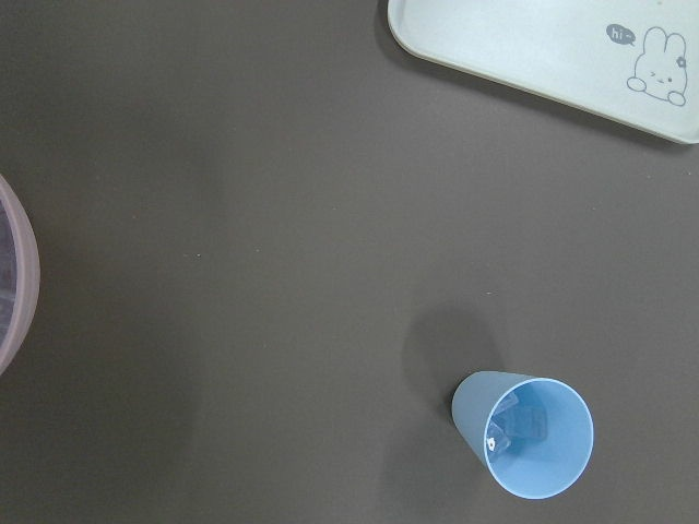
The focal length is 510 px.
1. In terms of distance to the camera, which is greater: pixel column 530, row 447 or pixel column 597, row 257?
pixel column 597, row 257
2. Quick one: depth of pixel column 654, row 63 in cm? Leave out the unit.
43.7
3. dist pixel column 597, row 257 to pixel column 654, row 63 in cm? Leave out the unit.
17.7
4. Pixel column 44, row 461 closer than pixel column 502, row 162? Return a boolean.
true
